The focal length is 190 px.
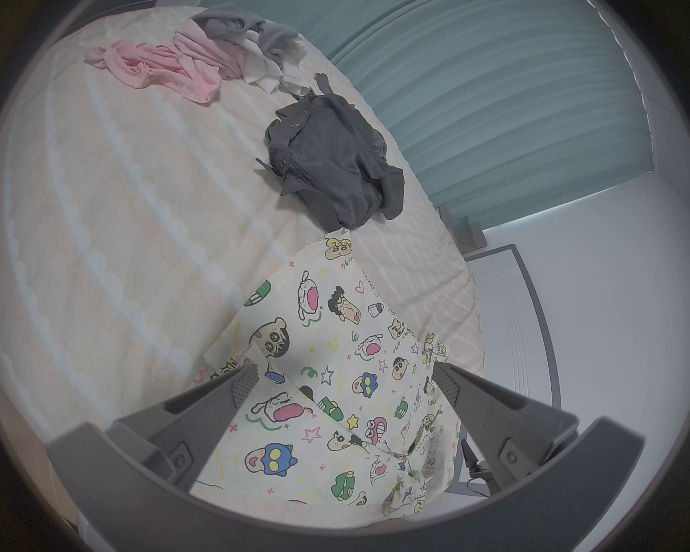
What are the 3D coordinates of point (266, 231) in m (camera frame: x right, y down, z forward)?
(-0.092, -0.053, 0.207)

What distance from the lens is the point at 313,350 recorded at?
20.9cm

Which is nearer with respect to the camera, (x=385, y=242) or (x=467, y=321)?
(x=385, y=242)

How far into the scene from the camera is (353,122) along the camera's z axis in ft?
1.04

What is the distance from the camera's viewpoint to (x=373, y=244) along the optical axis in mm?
383

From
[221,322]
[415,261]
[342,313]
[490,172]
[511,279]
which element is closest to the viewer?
[221,322]

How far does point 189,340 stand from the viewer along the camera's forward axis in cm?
12.5

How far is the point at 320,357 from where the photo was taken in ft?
0.70

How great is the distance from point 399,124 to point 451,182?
581 mm

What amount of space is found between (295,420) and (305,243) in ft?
0.69

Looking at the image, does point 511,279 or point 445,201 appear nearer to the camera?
point 511,279

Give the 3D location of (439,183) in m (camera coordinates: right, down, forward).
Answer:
(0.744, -0.722, 1.260)

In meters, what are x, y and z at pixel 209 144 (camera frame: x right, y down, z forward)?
(-0.168, -0.164, 0.169)

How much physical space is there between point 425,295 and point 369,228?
0.28 m

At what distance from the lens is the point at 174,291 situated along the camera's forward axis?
12.5 centimetres

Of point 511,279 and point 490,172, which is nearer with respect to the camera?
point 511,279

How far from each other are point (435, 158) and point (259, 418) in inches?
62.11

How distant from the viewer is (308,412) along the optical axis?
0.17 metres

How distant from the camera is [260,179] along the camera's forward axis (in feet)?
0.71

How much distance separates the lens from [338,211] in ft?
0.78

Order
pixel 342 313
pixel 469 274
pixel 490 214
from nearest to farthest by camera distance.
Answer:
pixel 342 313 < pixel 469 274 < pixel 490 214

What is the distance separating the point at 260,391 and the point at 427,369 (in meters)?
0.42

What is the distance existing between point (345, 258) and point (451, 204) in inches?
59.03
